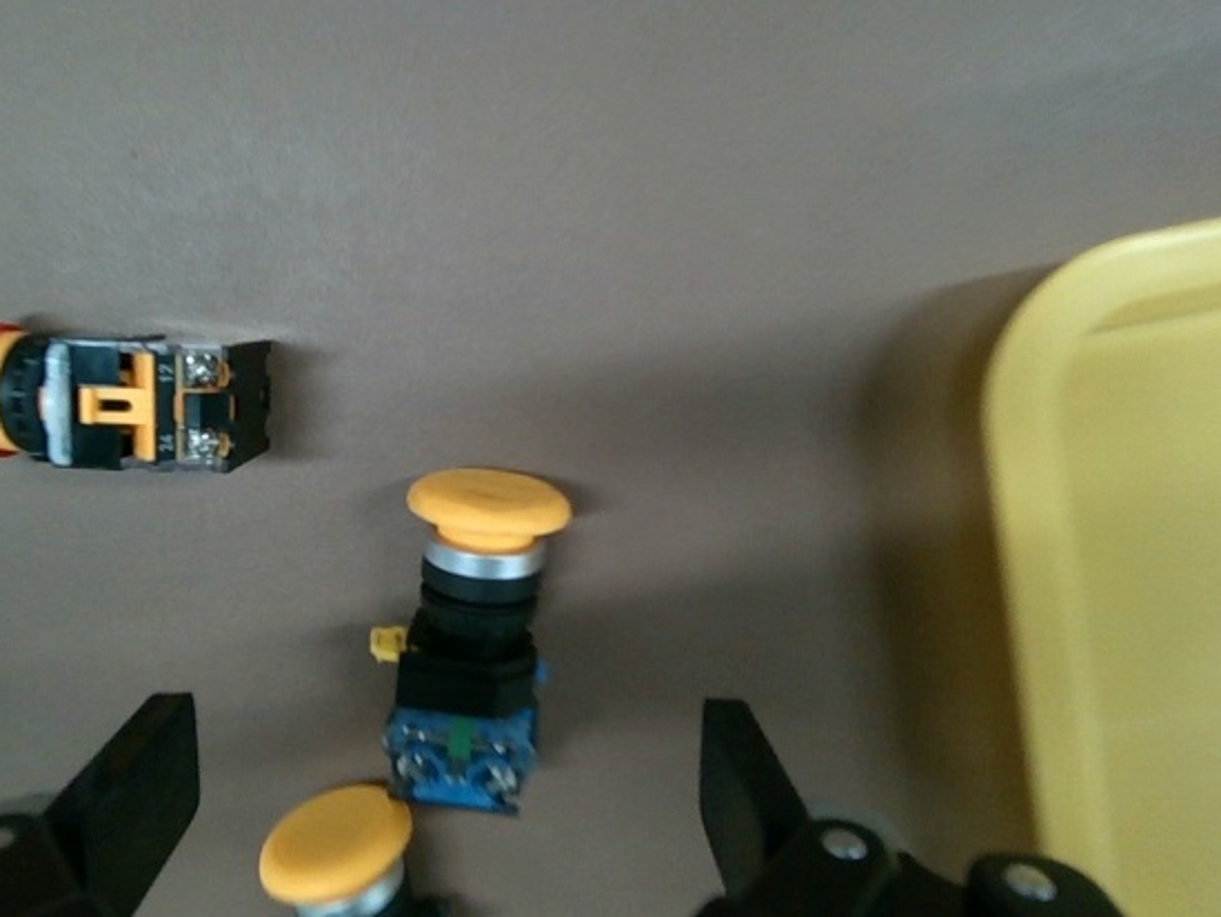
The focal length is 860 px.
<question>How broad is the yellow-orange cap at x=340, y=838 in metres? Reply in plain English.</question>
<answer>Maybe 0.037 m.</answer>
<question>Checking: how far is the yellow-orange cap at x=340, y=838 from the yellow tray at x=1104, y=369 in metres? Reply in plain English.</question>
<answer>About 0.218 m, straight-line.</answer>
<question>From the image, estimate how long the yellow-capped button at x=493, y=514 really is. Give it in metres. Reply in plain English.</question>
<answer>I'd guess 0.037 m.</answer>
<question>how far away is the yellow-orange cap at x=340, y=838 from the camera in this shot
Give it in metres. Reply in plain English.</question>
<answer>Its depth is about 0.206 m.</answer>
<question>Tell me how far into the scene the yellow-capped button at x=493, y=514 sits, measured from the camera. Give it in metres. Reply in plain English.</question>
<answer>Roughly 0.192 m from the viewpoint.</answer>
